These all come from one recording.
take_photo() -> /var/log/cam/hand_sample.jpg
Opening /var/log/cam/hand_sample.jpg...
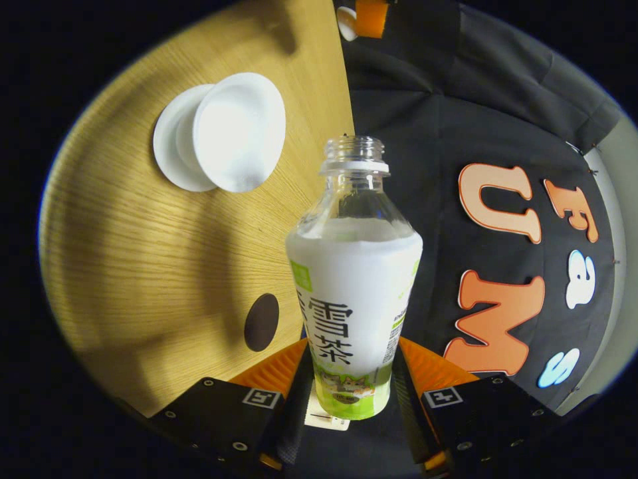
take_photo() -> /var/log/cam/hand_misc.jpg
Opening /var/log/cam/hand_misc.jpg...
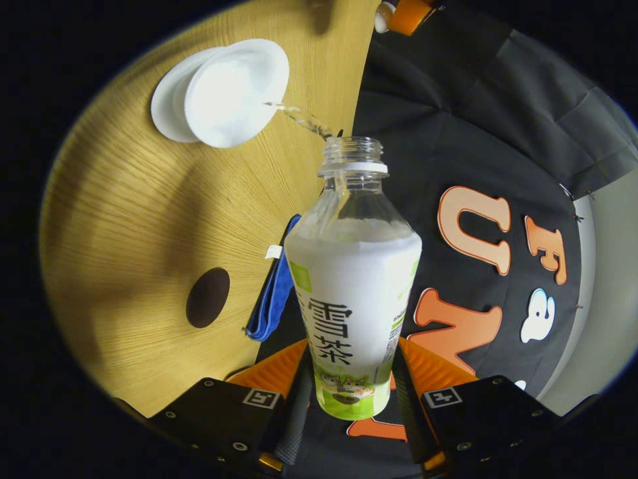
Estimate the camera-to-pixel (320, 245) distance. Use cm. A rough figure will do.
7

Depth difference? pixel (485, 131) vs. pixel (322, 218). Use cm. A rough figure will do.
42

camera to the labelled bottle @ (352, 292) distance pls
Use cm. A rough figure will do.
7

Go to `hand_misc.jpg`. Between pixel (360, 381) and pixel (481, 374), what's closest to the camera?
pixel (360, 381)

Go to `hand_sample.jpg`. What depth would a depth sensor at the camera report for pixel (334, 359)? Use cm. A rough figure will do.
9

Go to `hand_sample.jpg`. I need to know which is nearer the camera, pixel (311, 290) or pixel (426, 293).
pixel (311, 290)

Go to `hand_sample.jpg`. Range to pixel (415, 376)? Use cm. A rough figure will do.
8

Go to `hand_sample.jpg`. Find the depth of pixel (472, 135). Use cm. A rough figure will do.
48

